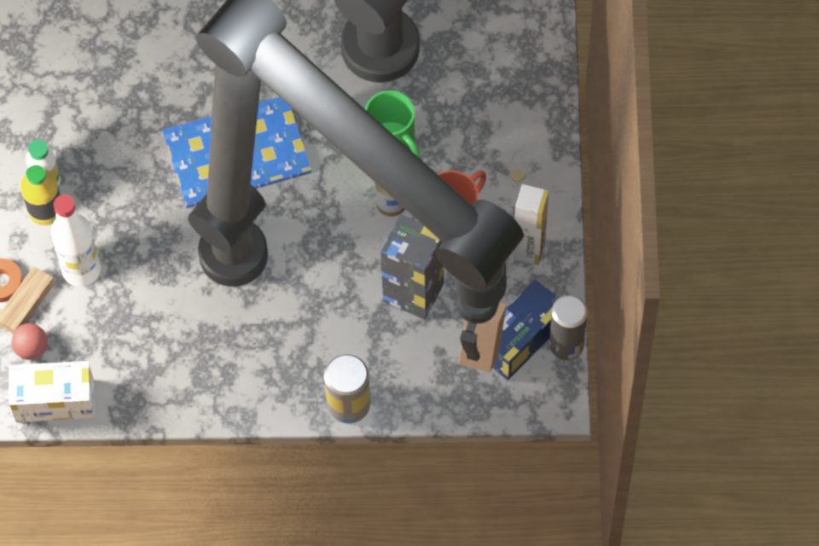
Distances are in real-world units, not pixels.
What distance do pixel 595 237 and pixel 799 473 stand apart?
0.55 meters

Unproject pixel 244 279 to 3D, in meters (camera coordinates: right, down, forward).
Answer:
(-0.256, 0.010, 4.569)

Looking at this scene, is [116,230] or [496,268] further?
[116,230]

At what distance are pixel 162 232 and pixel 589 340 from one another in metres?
0.96

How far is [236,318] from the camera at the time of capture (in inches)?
179.81

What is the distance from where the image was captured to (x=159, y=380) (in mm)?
4525

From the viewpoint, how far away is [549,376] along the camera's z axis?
4.52m

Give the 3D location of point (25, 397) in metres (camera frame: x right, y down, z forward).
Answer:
(-0.578, 0.187, 4.438)

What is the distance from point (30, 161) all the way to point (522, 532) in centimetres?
112.5

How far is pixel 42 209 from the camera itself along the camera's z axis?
4584 millimetres

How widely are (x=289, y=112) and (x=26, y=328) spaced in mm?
558

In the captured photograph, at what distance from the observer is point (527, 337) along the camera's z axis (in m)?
4.47

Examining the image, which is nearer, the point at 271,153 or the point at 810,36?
the point at 271,153

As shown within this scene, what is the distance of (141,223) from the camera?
463.7 centimetres

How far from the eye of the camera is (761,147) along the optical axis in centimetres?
540.5

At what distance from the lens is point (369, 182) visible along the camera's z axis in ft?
15.30

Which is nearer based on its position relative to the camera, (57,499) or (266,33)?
(266,33)
